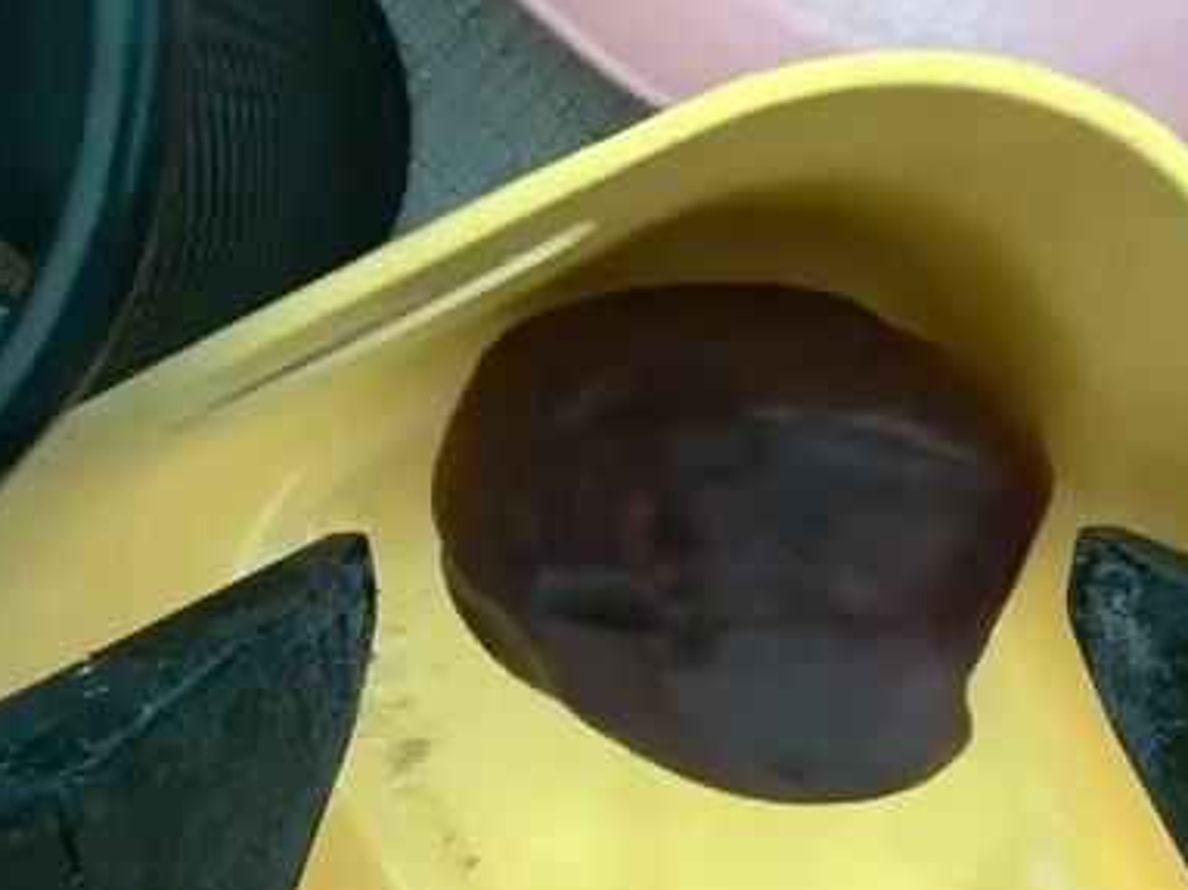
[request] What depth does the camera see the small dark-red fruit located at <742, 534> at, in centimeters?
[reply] 11 cm
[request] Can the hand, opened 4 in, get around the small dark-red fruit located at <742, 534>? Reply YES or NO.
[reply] YES
